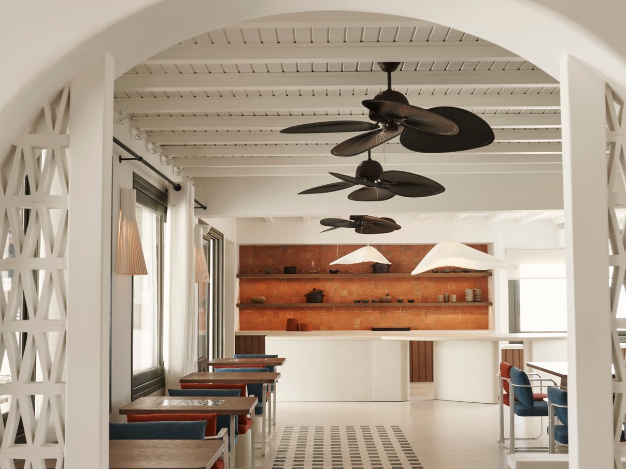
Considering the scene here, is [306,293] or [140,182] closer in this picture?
[140,182]

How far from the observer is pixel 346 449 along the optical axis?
6.75 m

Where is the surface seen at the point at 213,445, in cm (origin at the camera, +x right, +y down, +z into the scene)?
(-50, 106, 336)

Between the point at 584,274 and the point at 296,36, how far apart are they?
2332 mm

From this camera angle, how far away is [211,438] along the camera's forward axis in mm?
3789

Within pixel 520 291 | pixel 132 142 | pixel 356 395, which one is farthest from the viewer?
pixel 520 291

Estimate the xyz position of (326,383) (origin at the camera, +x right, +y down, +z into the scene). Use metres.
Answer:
(0.20, 2.19, 9.85)

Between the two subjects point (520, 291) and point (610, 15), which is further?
point (520, 291)

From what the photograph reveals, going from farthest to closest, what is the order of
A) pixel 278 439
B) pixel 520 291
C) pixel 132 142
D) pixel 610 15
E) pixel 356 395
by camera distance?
pixel 520 291 > pixel 356 395 > pixel 278 439 > pixel 132 142 > pixel 610 15

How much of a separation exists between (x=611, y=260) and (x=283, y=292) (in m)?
10.3

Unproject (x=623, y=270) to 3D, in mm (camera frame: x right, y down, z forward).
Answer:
(1052, 122, 2263)

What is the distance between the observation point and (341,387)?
387 inches

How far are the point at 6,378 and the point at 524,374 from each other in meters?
4.54

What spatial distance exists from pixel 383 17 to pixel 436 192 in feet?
5.30

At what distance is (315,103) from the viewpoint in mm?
5063

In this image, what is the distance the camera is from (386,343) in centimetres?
992

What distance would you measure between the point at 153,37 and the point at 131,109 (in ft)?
8.98

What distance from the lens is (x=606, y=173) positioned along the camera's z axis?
2.27 m

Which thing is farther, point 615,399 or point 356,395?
point 356,395

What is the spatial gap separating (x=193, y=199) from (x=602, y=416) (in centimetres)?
563

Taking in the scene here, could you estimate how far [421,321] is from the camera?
1231 centimetres

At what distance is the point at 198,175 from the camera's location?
7.37 meters

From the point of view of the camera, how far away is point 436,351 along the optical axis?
1012cm
